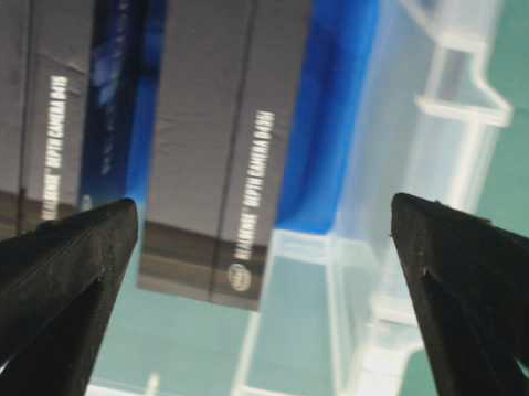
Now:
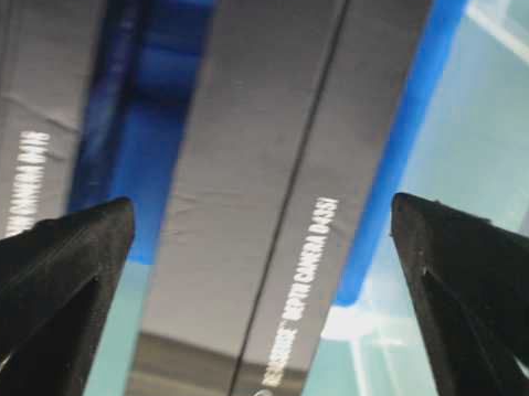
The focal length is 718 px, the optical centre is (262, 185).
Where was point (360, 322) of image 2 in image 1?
[334, 243]
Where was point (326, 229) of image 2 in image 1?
[267, 136]
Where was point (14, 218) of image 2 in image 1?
[51, 140]
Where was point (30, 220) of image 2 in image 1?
[61, 142]
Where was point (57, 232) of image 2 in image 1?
on the gripper
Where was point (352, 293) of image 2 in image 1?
[327, 223]
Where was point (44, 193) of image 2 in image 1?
[69, 121]
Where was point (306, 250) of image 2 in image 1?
[255, 152]
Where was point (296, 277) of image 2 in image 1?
[250, 172]
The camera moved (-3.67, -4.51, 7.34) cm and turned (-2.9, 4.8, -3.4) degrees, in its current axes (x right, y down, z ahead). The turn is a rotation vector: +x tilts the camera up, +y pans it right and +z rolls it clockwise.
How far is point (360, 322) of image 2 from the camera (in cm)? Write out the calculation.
Match in image 1: (334, 243)
Lens distortion: small
Corrected for the turn = (334, 243) rotated by (2.9, -4.8, 3.4) degrees = (271, 209)
Parallax in y = 209 - 322 = -113 px
Pixels from centre = 209 - 185 = 24 px
Depth = (focal length * move down - pixels from centre * move ahead) / parallax = (718 * (-4.51) - 24 * 7.34) / (-113) = (-3238.18 - 176.16) / (-113) = -3414.34 / (-113) = 30.2 cm
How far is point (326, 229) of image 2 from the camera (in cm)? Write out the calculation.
Match in image 1: (267, 136)
Lens distortion: small
Corrected for the turn = (267, 136) rotated by (2.9, -4.8, 3.4) degrees = (211, 98)
Parallax in y = 98 - 229 = -131 px
Pixels from centre = 98 - 185 = -87 px
Depth = (focal length * move down - pixels from centre * move ahead) / parallax = (718 * (-4.51) - (-87) * 7.34) / (-131) = (-3238.18 - (-638.58)) / (-131) = -2599.6 / (-131) = 19.8 cm
